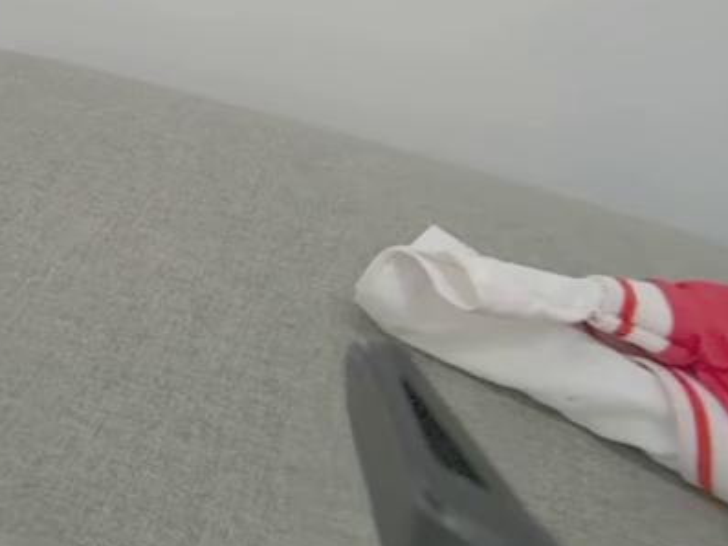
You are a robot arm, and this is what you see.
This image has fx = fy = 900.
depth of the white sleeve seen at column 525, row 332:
0.289 m
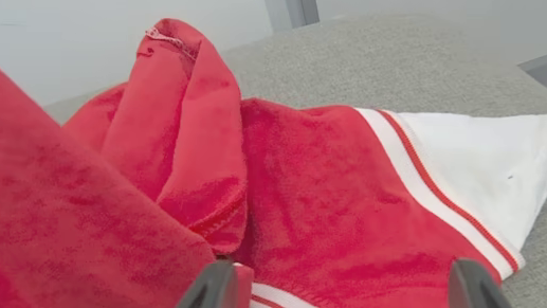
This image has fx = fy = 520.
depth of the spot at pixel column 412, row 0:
0.757 m
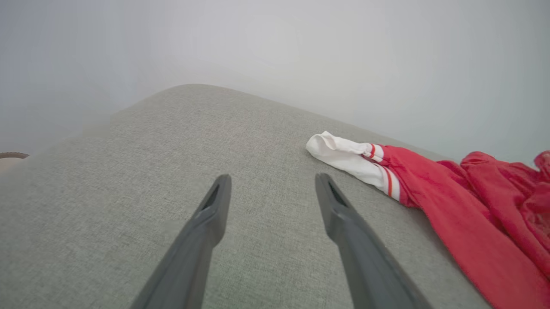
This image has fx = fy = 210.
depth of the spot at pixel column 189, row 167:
0.236 m
